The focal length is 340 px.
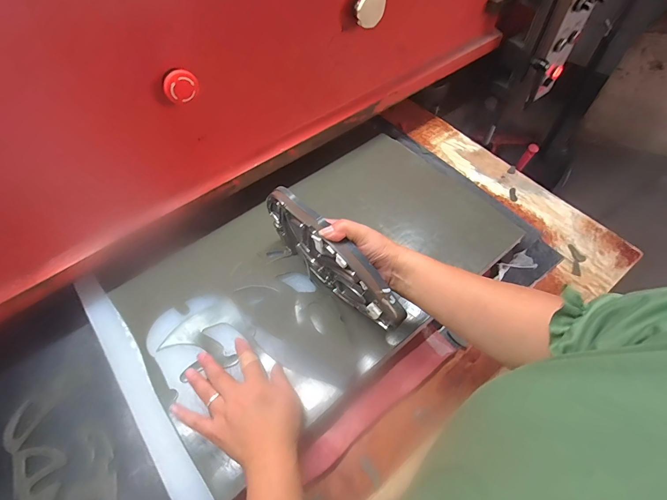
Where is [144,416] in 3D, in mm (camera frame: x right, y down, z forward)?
(-231, 203, 416)

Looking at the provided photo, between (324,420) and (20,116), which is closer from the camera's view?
(324,420)

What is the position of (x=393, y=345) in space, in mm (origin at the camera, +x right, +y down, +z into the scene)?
(82, 131, 467)

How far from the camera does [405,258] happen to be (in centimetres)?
39.8

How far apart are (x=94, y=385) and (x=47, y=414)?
6.2 centimetres

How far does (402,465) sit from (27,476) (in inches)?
17.77

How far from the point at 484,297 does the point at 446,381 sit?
157 millimetres

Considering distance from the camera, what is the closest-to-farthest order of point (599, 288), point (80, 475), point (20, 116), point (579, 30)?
1. point (80, 475)
2. point (20, 116)
3. point (599, 288)
4. point (579, 30)

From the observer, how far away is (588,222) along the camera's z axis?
60.6cm

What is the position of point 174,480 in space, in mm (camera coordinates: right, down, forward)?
(-179, 258, 382)

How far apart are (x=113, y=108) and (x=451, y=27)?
0.623m

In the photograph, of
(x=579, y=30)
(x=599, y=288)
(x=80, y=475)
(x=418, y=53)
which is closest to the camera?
(x=80, y=475)

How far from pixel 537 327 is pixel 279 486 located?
29.1 cm

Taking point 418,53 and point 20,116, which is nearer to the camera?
point 20,116

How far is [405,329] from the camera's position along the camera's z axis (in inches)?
18.91

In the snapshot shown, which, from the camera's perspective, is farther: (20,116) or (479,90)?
(479,90)

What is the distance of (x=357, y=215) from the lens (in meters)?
0.586

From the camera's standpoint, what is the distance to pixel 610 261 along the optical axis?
56.8cm

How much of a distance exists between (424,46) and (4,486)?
900 millimetres

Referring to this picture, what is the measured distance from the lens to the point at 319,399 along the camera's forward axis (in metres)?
0.433

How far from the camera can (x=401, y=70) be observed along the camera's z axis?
0.633 meters

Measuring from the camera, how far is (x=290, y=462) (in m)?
0.344

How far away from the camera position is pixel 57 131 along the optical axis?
522 mm
